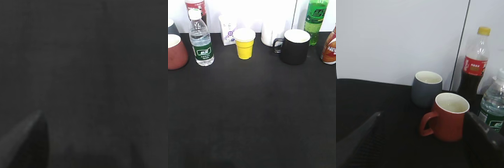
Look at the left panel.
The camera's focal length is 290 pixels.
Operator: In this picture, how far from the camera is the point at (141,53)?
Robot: 29.1 centimeters
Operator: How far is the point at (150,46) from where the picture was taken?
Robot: 29.5 centimeters
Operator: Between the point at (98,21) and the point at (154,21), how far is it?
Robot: 6.4 centimeters
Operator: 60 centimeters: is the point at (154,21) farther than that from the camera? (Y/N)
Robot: N
